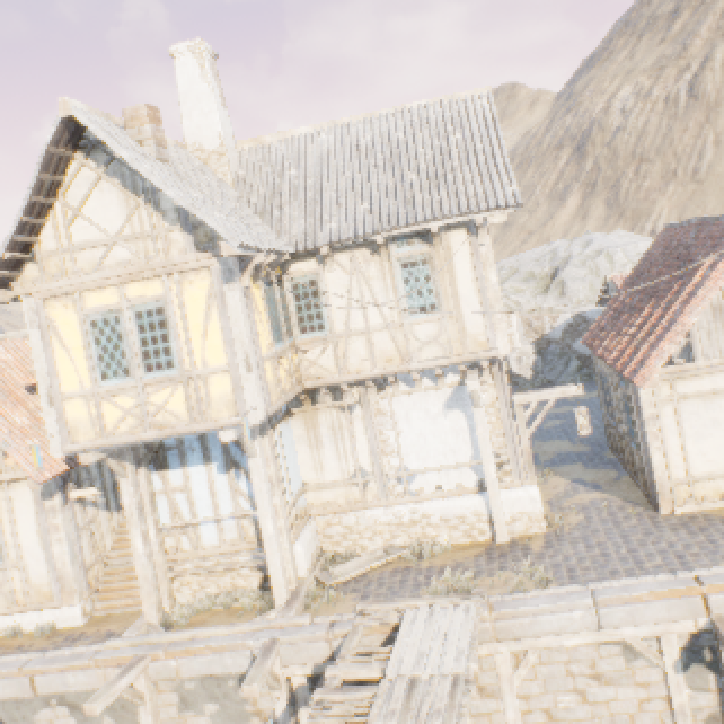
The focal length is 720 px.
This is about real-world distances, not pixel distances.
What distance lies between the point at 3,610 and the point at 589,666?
12218 mm

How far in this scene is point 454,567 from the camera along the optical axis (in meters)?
15.3

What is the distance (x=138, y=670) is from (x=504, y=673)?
6.44m

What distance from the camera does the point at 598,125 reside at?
76.7 metres

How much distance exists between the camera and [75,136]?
12525 mm

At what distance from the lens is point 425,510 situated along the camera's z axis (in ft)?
54.1

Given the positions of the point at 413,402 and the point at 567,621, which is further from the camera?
the point at 413,402

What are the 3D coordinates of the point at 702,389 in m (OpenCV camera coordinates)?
(7.20, 0.50, 15.27)

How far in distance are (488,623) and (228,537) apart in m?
5.81

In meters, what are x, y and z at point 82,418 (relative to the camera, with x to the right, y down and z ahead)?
(-5.13, 0.96, 13.59)

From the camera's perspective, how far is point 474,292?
15.2 m

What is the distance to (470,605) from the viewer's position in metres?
13.0

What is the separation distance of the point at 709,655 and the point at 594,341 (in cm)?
959

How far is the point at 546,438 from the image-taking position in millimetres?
23444

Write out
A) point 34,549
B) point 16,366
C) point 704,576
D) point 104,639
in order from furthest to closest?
point 16,366 → point 34,549 → point 104,639 → point 704,576

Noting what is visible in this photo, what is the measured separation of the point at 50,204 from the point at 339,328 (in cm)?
625

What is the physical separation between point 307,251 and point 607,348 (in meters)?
8.37

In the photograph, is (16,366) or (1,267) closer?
(1,267)

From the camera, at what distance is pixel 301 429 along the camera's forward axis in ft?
55.3

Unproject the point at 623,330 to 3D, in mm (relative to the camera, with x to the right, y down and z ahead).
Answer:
(6656, -875, 18219)

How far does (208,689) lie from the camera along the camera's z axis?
13.9 m

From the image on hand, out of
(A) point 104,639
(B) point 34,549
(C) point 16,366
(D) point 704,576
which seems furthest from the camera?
(C) point 16,366

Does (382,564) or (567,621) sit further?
(382,564)
